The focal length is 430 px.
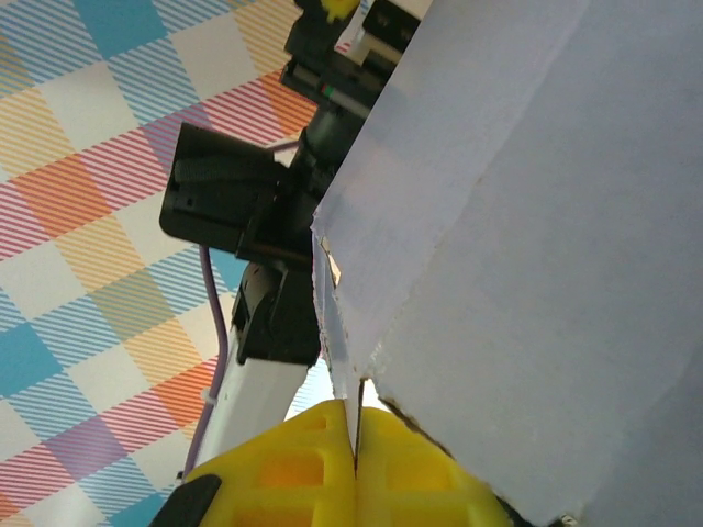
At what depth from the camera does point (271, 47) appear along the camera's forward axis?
1.946ft

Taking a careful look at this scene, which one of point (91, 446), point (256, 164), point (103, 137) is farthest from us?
point (91, 446)

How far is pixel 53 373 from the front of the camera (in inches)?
24.52

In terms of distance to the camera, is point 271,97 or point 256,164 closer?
point 256,164

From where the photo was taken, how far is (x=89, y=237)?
590mm

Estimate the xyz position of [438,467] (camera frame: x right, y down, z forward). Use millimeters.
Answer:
(15, 33, 71)

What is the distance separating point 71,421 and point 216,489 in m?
0.737

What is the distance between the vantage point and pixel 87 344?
2.051ft

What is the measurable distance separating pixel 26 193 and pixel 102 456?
1.354 ft

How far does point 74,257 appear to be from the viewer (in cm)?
59.1

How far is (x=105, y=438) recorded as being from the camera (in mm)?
668

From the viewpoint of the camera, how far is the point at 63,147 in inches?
21.87

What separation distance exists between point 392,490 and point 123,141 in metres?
0.625

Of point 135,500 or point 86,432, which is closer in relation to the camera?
point 86,432

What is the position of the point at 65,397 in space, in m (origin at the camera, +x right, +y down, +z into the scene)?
(-0.418, 0.198, 0.636)

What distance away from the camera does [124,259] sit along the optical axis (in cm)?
60.9

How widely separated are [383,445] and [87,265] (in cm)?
64.2
